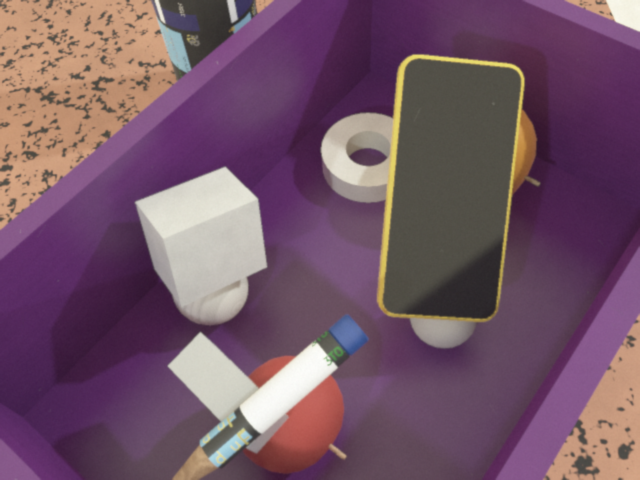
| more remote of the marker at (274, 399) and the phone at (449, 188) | The phone |
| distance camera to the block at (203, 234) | 33 centimetres |
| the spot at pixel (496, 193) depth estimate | 35 centimetres |
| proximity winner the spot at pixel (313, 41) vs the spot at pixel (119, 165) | The spot at pixel (119, 165) |
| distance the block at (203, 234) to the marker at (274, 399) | 10 centimetres |
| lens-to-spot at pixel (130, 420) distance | 38 centimetres |
